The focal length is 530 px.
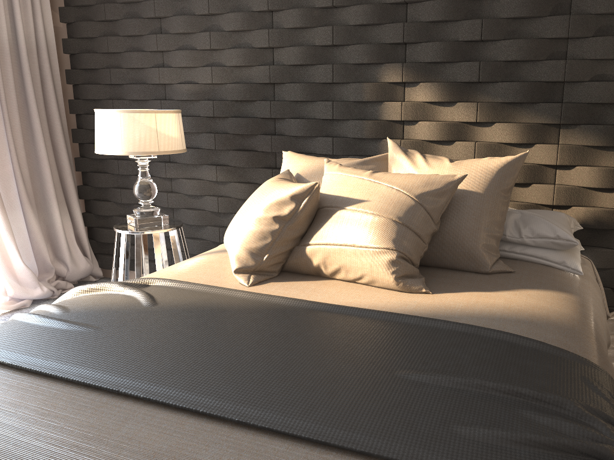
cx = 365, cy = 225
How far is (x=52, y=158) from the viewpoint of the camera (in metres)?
3.57

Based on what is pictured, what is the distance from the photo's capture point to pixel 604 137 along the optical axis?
2481mm

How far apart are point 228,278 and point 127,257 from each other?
1.42 metres

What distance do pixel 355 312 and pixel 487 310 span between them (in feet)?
1.43

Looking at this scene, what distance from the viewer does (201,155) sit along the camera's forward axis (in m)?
3.34

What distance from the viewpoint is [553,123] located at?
2.56 m

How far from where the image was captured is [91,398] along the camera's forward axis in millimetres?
1222

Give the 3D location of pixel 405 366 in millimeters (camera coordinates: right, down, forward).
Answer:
(98, 349, 1301)

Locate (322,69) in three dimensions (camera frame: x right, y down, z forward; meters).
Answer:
(-0.23, -0.87, 2.93)

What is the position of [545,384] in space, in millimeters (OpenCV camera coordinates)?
(432, 383, 1265)

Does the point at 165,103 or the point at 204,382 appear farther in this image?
the point at 165,103

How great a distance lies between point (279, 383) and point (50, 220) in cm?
300

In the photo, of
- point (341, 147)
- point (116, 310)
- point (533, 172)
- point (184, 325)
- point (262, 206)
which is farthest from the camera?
point (341, 147)

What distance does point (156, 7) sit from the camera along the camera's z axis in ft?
10.6

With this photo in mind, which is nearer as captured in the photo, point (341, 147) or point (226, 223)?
point (341, 147)

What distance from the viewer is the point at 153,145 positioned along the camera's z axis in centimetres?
270

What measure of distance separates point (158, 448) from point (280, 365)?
0.33 m

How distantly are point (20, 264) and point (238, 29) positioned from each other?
196 cm

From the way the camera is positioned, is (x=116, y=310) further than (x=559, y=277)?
No

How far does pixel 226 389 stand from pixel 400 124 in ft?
6.47

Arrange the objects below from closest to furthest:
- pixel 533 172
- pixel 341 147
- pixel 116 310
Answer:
pixel 116 310 → pixel 533 172 → pixel 341 147

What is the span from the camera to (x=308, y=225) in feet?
6.71

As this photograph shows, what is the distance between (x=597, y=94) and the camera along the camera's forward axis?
2463 mm
